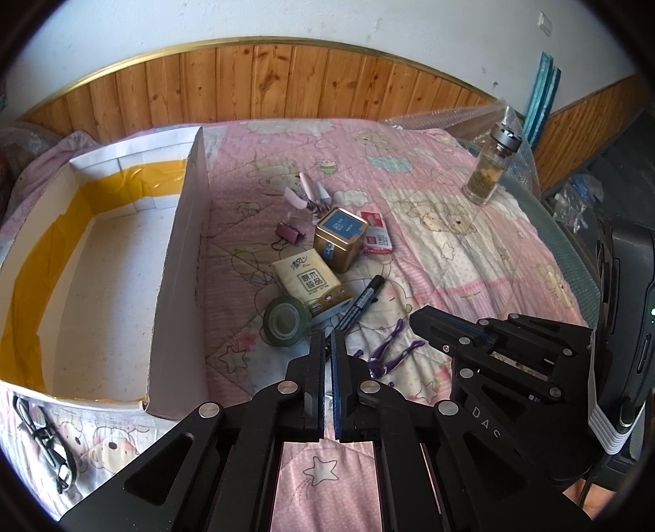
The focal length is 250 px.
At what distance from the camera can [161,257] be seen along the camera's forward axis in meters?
0.27

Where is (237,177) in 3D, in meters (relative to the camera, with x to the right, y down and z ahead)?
(-0.144, -0.156, 0.384)

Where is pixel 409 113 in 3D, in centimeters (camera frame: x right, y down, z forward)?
(26.6, -49.3, 64.6)

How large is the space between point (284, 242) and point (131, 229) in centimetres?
23.0

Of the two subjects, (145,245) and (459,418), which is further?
(145,245)

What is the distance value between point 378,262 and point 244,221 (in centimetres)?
18.5

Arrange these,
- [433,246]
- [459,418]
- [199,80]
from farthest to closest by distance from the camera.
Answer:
1. [199,80]
2. [433,246]
3. [459,418]

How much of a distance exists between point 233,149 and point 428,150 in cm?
49.5

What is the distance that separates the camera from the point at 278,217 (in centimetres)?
33.8

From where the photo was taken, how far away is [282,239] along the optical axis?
316 mm

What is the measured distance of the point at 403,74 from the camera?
0.53 m

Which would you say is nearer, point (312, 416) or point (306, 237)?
point (312, 416)

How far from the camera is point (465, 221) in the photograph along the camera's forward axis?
41.3cm

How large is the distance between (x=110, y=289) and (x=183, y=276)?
0.570ft

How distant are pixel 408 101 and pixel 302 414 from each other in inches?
32.35

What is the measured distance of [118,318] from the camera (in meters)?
0.21

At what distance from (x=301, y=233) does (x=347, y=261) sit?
0.07m

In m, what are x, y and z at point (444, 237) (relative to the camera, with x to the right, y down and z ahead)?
(0.184, -0.051, 0.354)

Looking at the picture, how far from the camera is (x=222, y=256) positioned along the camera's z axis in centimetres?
28.4

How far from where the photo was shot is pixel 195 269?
0.678ft

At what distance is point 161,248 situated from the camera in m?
0.28

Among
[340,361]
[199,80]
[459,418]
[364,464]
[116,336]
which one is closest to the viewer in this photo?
[459,418]

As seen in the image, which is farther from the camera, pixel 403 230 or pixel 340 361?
pixel 403 230
